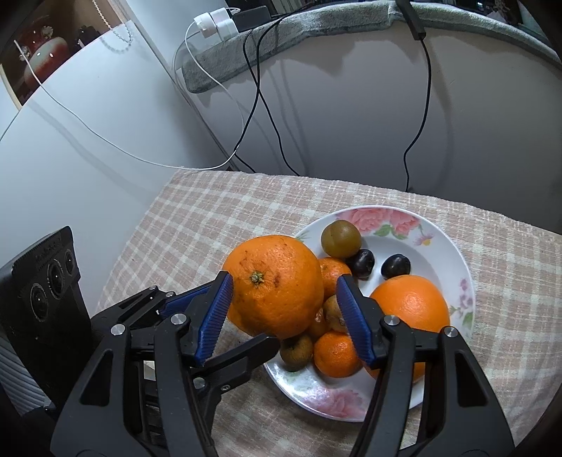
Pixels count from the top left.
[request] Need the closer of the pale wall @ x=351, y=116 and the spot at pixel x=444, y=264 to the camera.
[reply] The spot at pixel x=444, y=264.
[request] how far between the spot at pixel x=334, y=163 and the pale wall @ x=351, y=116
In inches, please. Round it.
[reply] About 5 inches.
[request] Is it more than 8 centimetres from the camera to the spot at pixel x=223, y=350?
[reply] Yes.
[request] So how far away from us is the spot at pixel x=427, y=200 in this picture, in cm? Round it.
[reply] About 20 centimetres.
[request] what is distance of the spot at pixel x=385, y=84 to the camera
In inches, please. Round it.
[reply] About 9 inches.
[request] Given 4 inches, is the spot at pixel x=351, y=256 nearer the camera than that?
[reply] No.
